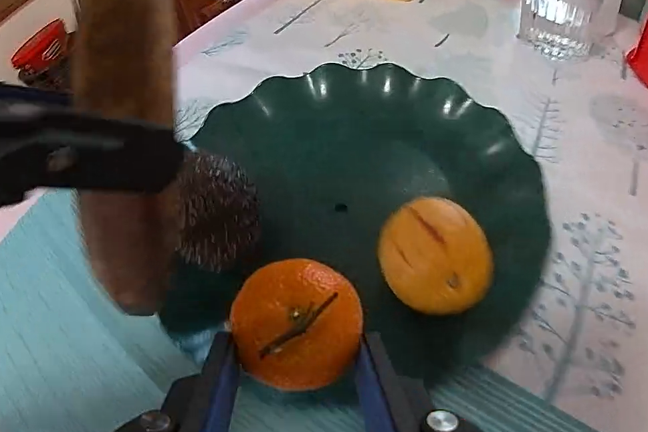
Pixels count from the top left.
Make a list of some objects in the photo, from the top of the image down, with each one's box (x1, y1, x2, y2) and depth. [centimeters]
red plastic package: [11, 19, 68, 73]; 94.3 cm
green scalloped plate: [160, 63, 550, 384]; 27.0 cm
dark brown spiky fruit: [177, 151, 261, 272]; 20.3 cm
yellow round fruit: [377, 197, 494, 315]; 16.4 cm

